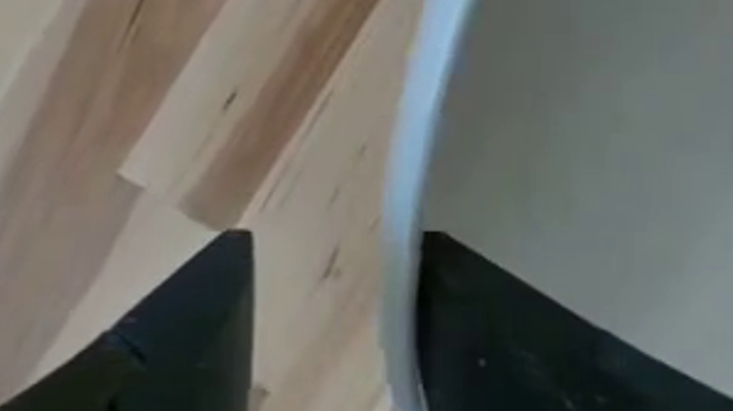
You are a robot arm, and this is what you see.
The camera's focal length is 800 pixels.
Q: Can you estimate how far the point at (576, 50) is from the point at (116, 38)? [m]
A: 0.169 m
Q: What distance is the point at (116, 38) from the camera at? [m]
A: 0.250 m
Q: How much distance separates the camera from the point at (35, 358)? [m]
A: 0.264 m
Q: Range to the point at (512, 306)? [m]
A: 0.085 m
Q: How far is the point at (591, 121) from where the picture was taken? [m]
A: 0.137 m
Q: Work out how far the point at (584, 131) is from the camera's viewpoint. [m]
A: 0.136 m
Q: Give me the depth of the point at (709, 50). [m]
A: 0.145 m
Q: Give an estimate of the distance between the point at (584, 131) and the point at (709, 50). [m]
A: 0.030 m
